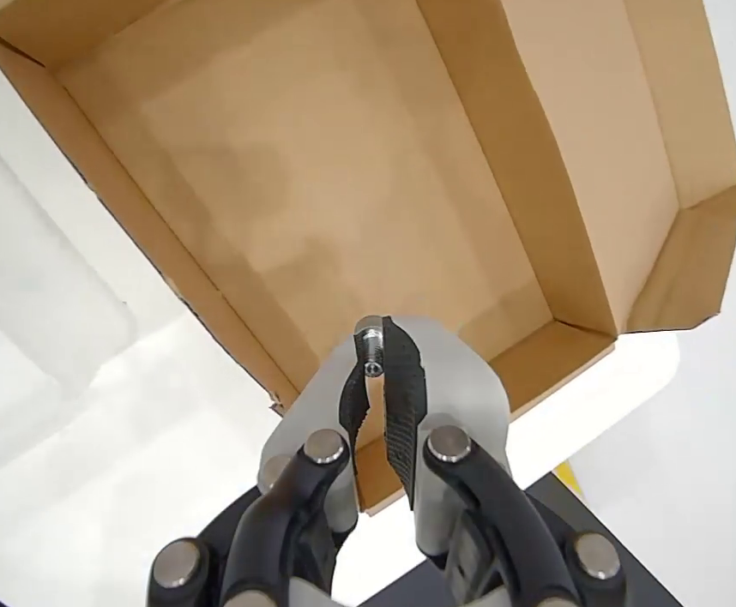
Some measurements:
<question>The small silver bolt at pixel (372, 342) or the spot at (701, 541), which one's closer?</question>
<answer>The small silver bolt at pixel (372, 342) is nearer.</answer>
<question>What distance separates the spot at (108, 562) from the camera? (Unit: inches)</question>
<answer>Around 12.2 inches.</answer>
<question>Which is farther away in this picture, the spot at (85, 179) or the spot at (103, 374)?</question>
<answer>The spot at (103, 374) is further away.</answer>
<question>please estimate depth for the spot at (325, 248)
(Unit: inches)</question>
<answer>Roughly 11.3 inches.</answer>
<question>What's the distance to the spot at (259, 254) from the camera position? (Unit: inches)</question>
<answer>Its depth is about 11.0 inches.</answer>
